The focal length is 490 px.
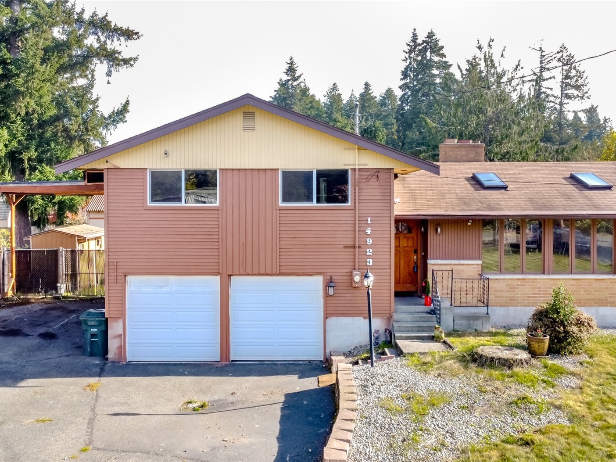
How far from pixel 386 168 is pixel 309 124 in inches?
75.1

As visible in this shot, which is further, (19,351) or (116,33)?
(116,33)

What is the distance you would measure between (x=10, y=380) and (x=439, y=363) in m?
8.07

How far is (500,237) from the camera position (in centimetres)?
1282

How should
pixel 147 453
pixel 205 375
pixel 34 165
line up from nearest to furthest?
1. pixel 147 453
2. pixel 205 375
3. pixel 34 165

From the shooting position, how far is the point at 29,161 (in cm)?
2017

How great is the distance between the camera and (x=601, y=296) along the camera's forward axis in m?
12.7

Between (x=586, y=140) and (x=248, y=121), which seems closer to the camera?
(x=248, y=121)

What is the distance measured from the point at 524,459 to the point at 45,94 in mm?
21430

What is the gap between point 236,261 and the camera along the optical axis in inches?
423

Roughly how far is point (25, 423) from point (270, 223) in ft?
18.7

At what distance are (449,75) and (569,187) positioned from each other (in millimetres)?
30552

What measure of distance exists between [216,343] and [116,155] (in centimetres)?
458

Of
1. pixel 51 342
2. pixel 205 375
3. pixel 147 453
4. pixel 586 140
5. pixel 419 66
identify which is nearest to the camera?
pixel 147 453

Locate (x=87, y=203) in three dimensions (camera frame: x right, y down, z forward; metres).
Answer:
(-13.00, -1.63, 29.03)

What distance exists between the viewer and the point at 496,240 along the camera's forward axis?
1284 cm

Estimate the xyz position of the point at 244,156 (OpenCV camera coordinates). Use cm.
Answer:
(-138, -160, 1065)

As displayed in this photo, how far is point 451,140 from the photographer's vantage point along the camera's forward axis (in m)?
16.9

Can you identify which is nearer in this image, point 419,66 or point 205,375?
point 205,375

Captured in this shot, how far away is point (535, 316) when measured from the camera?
31.5 feet

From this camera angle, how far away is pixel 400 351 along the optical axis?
1012 cm

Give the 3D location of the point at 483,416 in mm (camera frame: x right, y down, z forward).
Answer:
(2441, 2579, 6850)

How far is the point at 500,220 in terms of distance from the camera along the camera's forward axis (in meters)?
12.8
